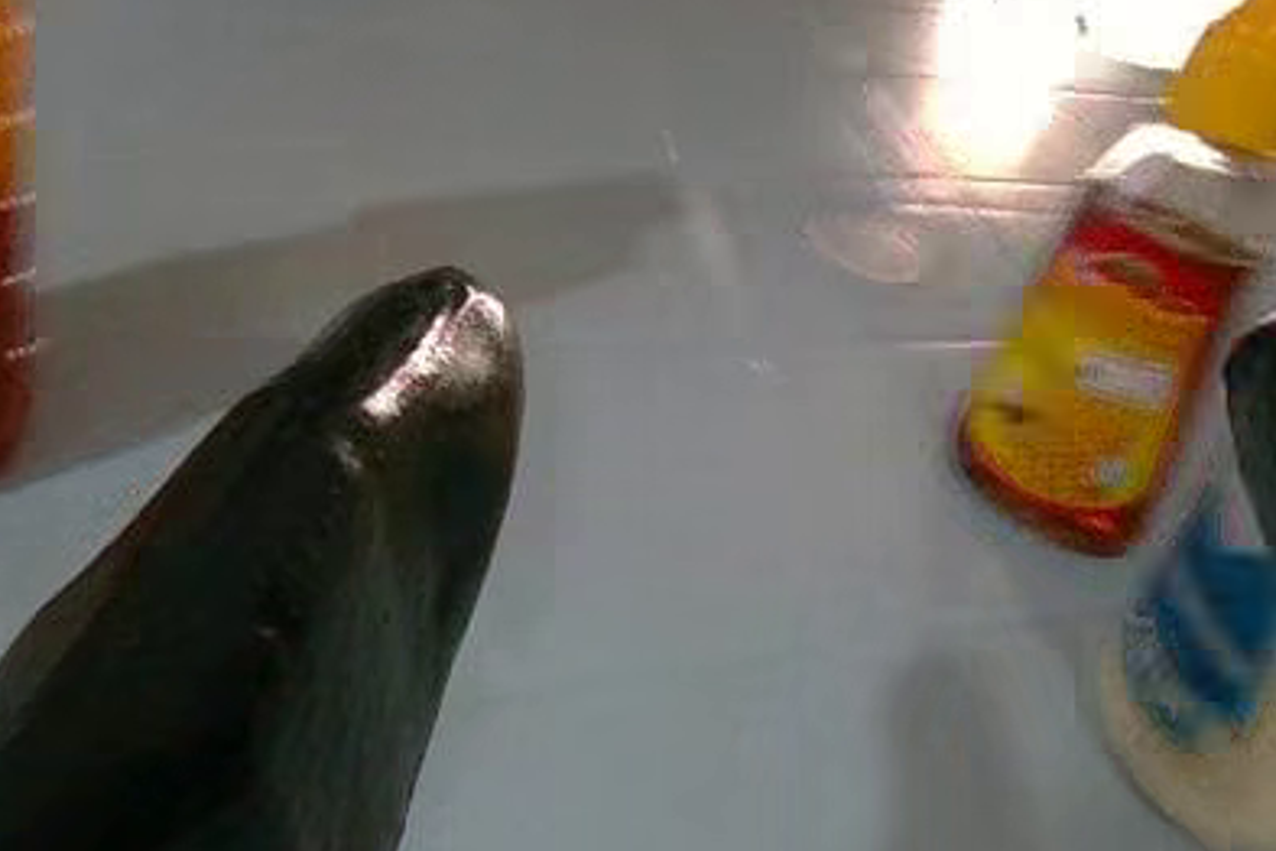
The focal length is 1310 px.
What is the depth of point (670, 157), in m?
0.473
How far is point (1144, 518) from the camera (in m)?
0.320
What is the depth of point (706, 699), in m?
0.251
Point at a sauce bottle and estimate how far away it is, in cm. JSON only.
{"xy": [1069, 430], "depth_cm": 31.3}
